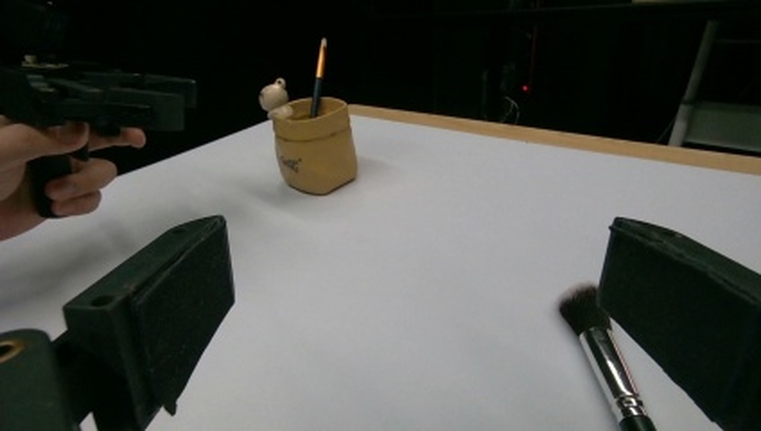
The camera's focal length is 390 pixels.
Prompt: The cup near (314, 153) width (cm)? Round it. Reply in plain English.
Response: The cup near (314, 153) has a width of 7 centimeters.

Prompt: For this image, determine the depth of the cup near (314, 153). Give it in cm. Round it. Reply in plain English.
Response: The cup near (314, 153) has a depth from the camera of 36 centimeters.

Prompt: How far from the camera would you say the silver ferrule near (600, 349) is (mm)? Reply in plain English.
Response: From where the picture was taken, the silver ferrule near (600, 349) is about 181 millimeters away.

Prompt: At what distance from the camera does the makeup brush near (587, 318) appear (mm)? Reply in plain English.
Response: The makeup brush near (587, 318) is at a depth of 195 millimeters.

